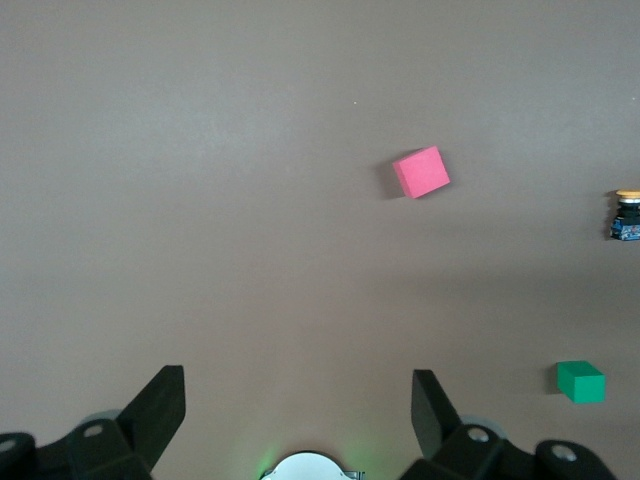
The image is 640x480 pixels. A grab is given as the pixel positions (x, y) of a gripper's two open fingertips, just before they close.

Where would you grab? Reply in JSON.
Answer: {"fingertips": [[394, 183], [444, 161]]}

